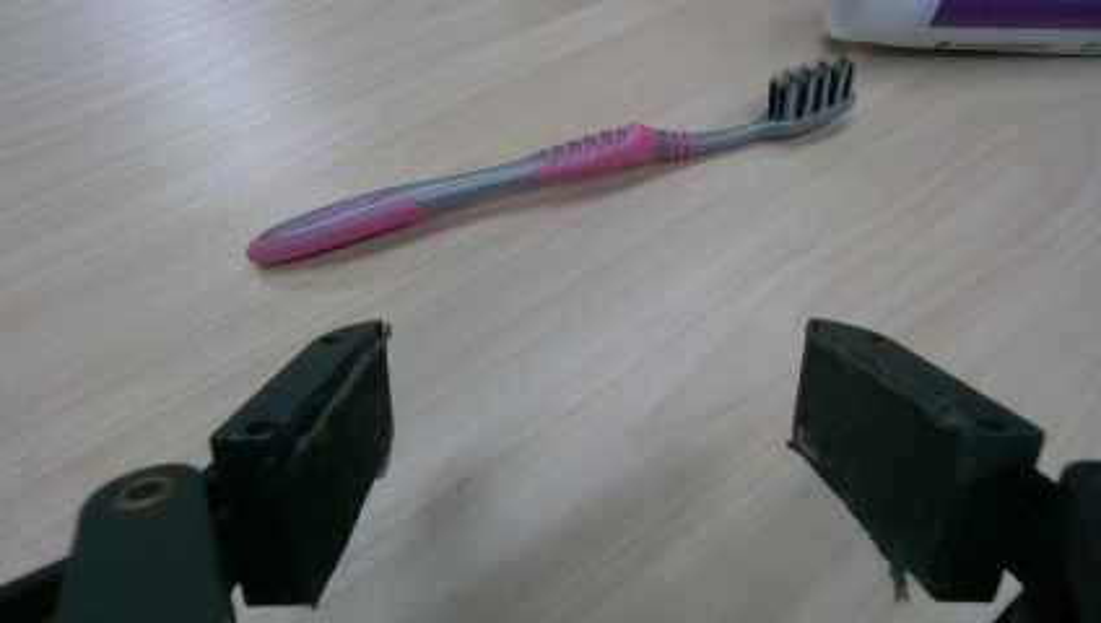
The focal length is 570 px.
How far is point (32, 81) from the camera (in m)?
0.198
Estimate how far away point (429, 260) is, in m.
0.156
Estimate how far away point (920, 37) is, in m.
0.185
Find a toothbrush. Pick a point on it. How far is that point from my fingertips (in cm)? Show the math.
Where the fingertips would meet: at (598, 349), depth: about 11.4 cm
Toothbrush: at (811, 97), depth: about 17.3 cm
Ahead = object depth - fingertip depth = 17.3 - 11.4 = 5.9 cm
Right of the fingertips: about 7.1 cm
Down from the fingertips: about -7.4 cm
Total distance = sqrt(ahead^2 + right^2 + down^2) = sqrt(5.9^2 + 7.1^2 + (-7.4)^2) = 11.8 cm
